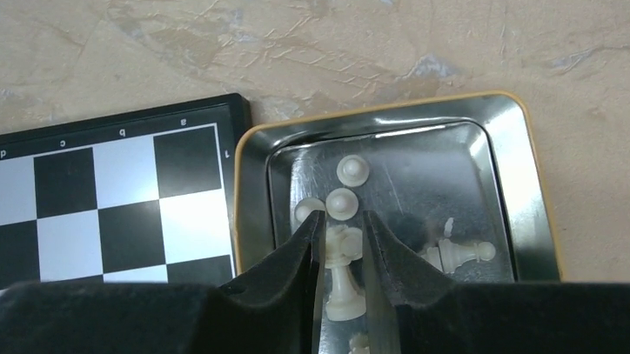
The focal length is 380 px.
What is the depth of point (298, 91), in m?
0.20
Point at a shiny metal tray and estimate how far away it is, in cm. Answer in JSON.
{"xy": [444, 147], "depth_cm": 18.9}
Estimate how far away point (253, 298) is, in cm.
6.8
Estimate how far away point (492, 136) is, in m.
0.18
